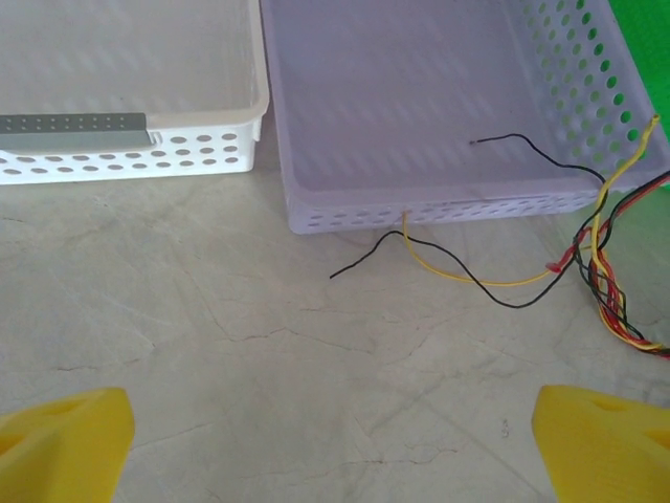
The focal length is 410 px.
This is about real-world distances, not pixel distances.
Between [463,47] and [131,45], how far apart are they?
0.281 m

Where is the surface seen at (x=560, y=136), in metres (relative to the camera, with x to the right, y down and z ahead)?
(0.195, -0.098, 0.343)

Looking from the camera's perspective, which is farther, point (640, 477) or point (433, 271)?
point (433, 271)

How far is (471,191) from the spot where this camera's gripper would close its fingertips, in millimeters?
174

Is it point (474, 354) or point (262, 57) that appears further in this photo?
point (474, 354)

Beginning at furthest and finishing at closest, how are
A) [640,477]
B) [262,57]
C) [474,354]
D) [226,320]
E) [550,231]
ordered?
1. [550,231]
2. [474,354]
3. [226,320]
4. [262,57]
5. [640,477]

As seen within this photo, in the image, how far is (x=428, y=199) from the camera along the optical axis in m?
0.225

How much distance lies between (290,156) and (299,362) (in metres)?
0.131

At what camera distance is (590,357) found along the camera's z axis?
30.2cm

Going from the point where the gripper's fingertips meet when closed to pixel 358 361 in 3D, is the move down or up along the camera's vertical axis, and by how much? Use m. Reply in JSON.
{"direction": "down", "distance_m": 0.037}

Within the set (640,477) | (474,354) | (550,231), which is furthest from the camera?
(550,231)

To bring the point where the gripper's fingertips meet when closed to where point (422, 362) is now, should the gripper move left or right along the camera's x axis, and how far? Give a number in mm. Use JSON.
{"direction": "right", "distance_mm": 63}

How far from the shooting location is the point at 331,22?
0.353 metres

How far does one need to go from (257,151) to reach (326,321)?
0.135m

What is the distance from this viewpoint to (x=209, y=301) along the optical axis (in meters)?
0.269

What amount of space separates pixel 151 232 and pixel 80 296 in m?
0.059

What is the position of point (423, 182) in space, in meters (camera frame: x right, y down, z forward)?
(0.074, -0.055, 0.321)

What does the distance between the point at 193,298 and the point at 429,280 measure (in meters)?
0.165

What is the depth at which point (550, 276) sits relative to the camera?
317mm

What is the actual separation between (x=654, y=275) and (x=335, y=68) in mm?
313

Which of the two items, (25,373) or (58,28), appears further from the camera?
(58,28)

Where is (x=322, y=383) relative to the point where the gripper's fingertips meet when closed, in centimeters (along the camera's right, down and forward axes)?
(-0.5, 4.9, 17.3)

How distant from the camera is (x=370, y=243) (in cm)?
30.0

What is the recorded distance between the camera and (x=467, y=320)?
0.295 m

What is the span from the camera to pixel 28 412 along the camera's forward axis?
0.257 feet

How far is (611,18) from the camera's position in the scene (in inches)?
11.58

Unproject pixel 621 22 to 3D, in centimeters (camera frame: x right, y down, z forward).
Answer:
(25.2, -19.9, 35.2)
